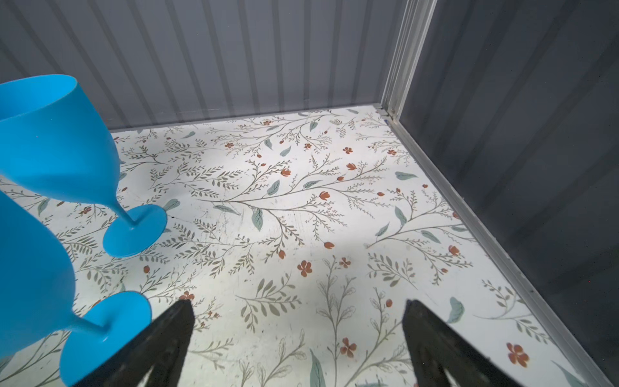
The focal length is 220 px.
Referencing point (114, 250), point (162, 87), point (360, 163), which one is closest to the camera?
point (114, 250)

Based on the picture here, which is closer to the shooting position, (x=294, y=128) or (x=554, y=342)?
(x=554, y=342)

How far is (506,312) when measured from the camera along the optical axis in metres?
0.224

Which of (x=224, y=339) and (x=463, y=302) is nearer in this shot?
(x=224, y=339)

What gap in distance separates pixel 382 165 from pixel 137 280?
357 millimetres

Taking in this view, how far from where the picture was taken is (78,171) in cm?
17.2

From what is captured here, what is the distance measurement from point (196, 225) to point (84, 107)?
157 millimetres

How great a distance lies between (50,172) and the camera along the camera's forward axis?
15.9 centimetres

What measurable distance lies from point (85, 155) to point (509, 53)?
46.3cm

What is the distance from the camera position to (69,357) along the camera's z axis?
187 mm

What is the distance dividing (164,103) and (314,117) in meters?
0.316

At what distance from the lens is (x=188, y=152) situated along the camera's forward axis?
37.3 cm

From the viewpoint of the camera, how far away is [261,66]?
42.3 cm

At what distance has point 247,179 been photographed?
0.334m

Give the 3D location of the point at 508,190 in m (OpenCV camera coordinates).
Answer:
(0.260, -0.004, 0.298)

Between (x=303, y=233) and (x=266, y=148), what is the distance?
17.7 centimetres

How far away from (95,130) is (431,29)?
0.507 m

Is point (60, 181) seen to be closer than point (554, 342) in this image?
Yes

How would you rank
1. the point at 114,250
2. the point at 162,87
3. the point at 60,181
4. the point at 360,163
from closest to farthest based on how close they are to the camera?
the point at 60,181
the point at 114,250
the point at 360,163
the point at 162,87

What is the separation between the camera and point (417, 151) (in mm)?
425

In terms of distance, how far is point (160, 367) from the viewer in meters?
0.067

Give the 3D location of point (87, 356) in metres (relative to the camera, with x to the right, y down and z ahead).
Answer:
(-0.202, 0.139, 0.188)

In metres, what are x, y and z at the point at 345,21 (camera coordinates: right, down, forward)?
(0.066, -0.300, 0.401)
